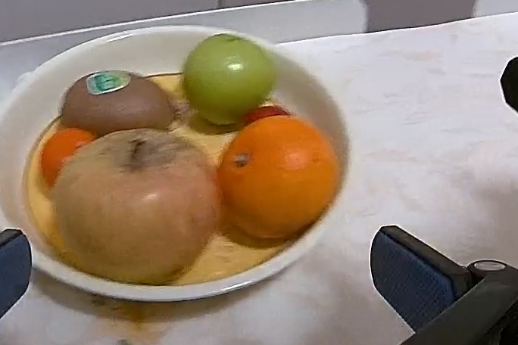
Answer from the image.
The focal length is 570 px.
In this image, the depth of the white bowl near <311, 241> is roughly 0.237 m.
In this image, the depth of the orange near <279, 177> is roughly 0.245 m.
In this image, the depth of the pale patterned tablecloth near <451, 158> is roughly 0.315 m.
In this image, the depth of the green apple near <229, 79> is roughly 0.306 m.
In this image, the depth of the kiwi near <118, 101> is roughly 0.303 m.
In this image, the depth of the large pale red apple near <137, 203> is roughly 0.214 m.
